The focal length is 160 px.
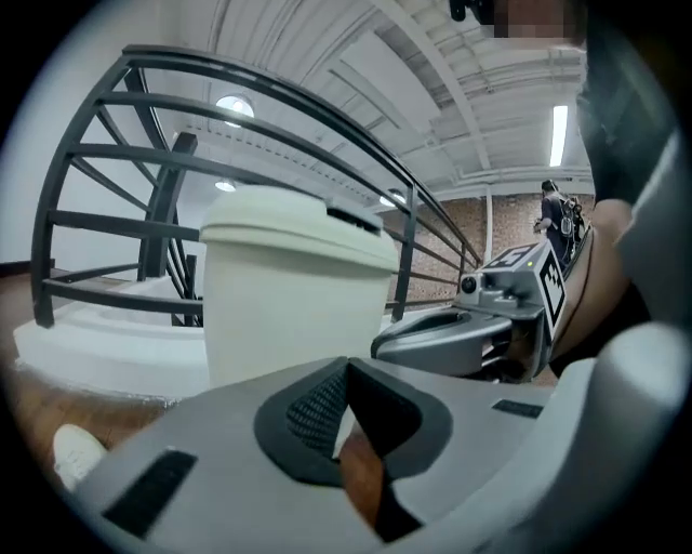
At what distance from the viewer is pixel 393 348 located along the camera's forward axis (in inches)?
3.86

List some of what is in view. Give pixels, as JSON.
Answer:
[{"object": "cream trash bin", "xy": [290, 315]}]

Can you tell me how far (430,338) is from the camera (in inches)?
3.87

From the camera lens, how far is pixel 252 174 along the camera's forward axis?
1.227 feet

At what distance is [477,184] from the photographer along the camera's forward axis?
2952 mm

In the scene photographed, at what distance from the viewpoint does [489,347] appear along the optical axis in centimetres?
8.7

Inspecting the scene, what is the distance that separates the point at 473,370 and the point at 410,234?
0.93 m

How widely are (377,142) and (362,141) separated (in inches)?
3.67

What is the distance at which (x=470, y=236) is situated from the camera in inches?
129.86

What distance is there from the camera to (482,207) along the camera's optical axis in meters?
3.09

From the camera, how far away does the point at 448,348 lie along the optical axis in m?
0.09

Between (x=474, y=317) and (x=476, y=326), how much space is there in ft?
0.07

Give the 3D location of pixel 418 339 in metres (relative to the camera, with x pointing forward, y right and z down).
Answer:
(0.101, 0.049, 0.043)

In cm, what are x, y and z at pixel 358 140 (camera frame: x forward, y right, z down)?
(60.6, 5.3, -60.8)
